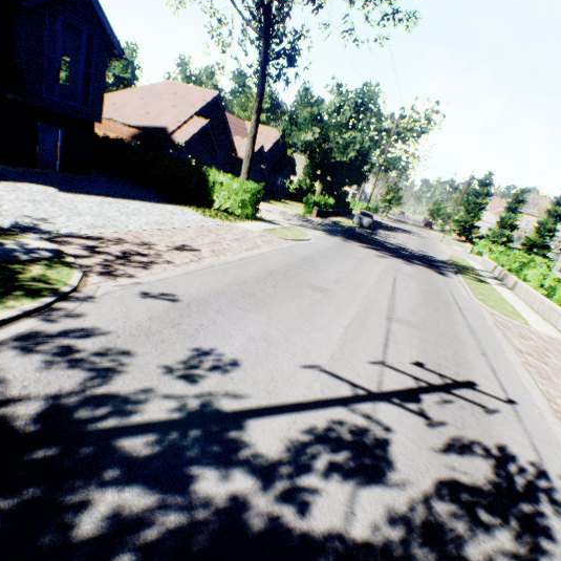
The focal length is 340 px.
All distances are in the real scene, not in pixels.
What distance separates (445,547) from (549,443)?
394cm

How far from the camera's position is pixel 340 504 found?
3.69 meters

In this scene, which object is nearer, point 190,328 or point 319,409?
point 319,409

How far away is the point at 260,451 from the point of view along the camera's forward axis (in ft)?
13.4

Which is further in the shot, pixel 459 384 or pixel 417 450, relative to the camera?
pixel 459 384

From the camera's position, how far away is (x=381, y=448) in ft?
15.5

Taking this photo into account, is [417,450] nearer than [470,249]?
Yes

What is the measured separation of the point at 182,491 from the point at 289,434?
5.23ft

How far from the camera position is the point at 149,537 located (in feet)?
9.44

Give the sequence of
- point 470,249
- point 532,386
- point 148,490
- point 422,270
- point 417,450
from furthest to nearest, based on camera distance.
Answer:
point 470,249 > point 422,270 > point 532,386 > point 417,450 > point 148,490

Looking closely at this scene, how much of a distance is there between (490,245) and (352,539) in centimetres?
4743

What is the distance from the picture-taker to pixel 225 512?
3.27 metres

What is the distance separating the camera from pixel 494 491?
452 centimetres

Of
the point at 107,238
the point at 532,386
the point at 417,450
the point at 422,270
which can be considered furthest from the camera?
the point at 422,270

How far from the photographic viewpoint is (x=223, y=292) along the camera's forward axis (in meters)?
8.57

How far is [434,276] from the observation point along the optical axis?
64.3 feet

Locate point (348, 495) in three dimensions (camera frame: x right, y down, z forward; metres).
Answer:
(0.79, 2.48, 3.84)

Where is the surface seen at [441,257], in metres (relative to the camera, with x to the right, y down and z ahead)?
(14.42, -2.06, 30.14)

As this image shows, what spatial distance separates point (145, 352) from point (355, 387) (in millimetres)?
3675

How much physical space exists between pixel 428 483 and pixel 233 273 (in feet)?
24.0

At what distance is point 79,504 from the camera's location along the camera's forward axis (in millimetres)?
2969

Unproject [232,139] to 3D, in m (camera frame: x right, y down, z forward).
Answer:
(-4.61, -13.38, 32.17)

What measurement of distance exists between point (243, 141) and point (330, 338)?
1280 inches
